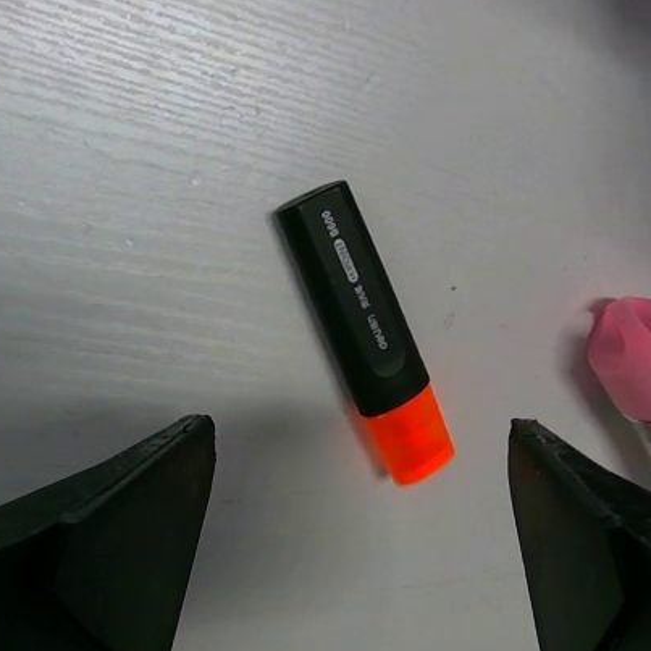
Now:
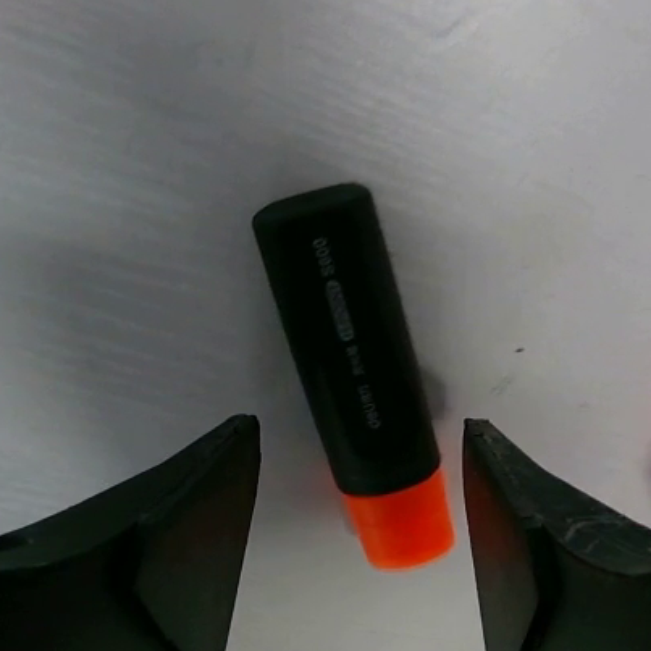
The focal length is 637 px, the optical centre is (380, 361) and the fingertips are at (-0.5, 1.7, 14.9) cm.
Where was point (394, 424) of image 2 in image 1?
[396, 346]
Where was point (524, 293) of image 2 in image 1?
[445, 245]
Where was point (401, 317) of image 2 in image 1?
[382, 267]
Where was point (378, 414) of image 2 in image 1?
[384, 337]
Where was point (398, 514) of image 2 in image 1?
[409, 426]
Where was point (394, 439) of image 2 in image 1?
[397, 359]
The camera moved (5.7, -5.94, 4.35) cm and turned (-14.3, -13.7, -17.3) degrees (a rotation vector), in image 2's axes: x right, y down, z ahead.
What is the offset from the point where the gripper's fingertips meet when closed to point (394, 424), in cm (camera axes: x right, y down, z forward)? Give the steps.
Match in image 1: (396, 346)
Lens distortion: small
Without the rotation = (396, 346) rotated by (14.3, 13.7, 17.3) degrees = (584, 211)
Disparity in y = 211 − 424 = -213 px
Pixels from centre = 211 − 361 = -150 px
Depth = (focal length × move down − pixels from centre × move ahead) ÷ disparity = (637 × (-5.94) − (-150) × 4.35) ÷ (-213) = (-3783.78 − (-652.5)) ÷ (-213) = -3131.28 ÷ (-213) = 14.7 cm
Right of the camera = (x − centre x) × depth ÷ focal length = (394 − 380) × 14.7 ÷ 637 = 0.3 cm
Down from the camera = (y − centre y) × depth ÷ focal length = (424 − 361) × 14.7 ÷ 637 = 1.5 cm
Offset = (right, down, depth) − fingertips = (0.3, 1.5, 14.7) − (-0.5, 1.7, 14.9) = (0.8, -0.2, -0.2) cm
Between the fingers? yes
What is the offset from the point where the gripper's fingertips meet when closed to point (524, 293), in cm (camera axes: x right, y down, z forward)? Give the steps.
Match in image 1: (445, 245)
Lens distortion: small
Without the rotation = (445, 245) rotated by (14.3, 13.7, 17.3) degrees = (680, 112)
Disparity in y = 112 − 293 = -181 px
Pixels from centre = 112 − 361 = -249 px
Depth = (focal length × move down − pixels from centre × move ahead) ÷ disparity = (637 × (-5.94) − (-249) × 4.35) ÷ (-181) = (-3783.78 − (-1083.15)) ÷ (-181) = -2700.63 ÷ (-181) = 14.9 cm
Right of the camera = (x − centre x) × depth ÷ focal length = (524 − 380) × 14.9 ÷ 637 = 3.4 cm
Down from the camera = (y − centre y) × depth ÷ focal length = (293 − 361) × 14.9 ÷ 637 = -1.6 cm
Offset = (right, down, depth) − fingertips = (3.4, -1.6, 14.9) − (-0.5, 1.7, 14.9) = (3.9, -3.3, 0.0) cm
Between the fingers? no
